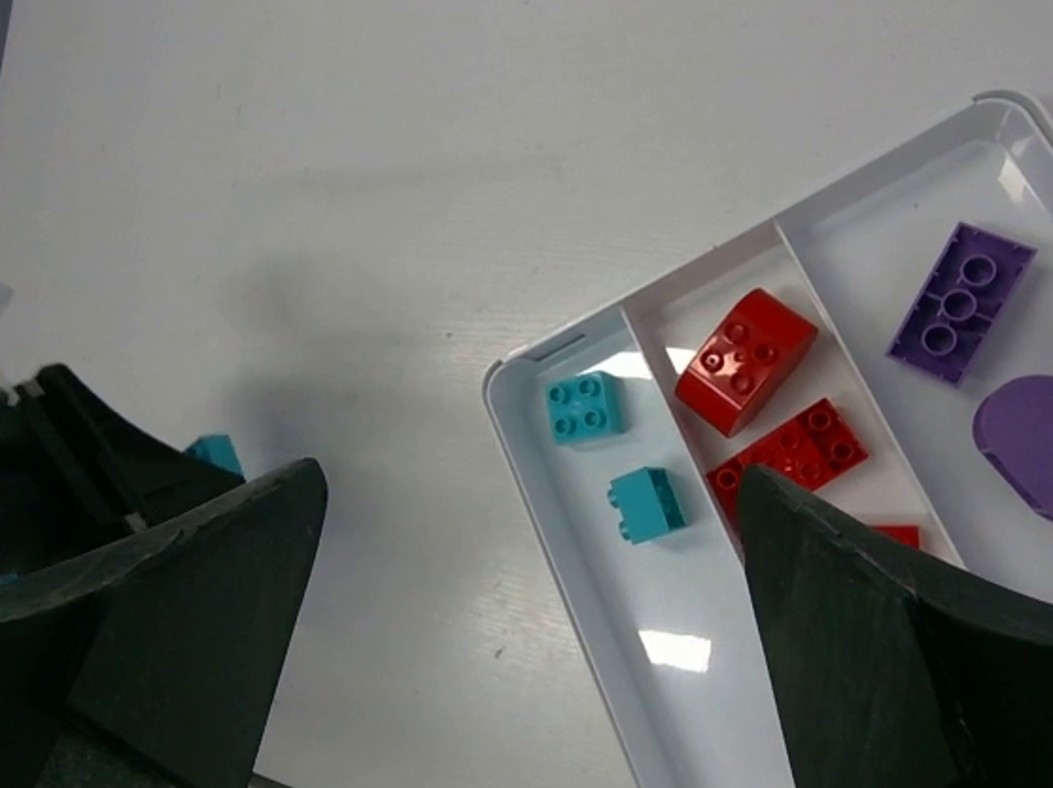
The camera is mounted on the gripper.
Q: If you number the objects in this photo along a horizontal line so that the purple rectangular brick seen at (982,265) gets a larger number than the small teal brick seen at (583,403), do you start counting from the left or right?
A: left
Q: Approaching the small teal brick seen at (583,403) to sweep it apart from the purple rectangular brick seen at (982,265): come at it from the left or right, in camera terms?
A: right
